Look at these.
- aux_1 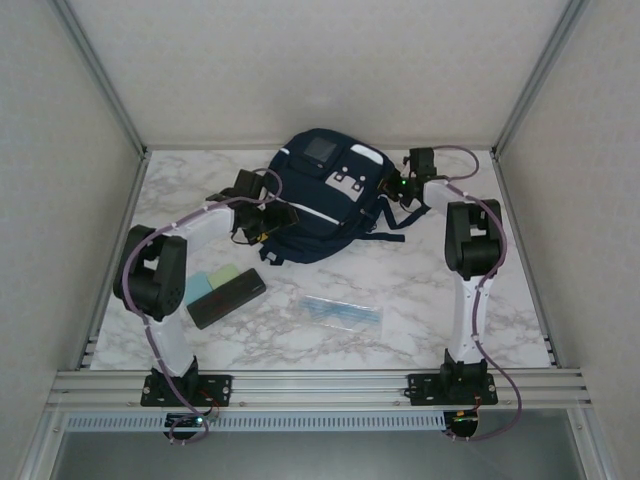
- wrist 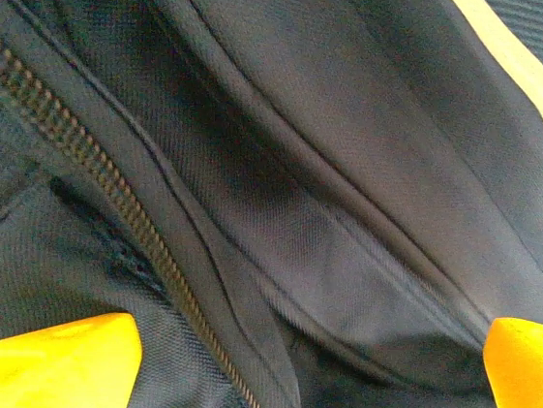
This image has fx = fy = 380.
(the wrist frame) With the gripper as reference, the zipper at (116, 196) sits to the left.
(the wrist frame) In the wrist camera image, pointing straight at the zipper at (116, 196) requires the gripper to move up.
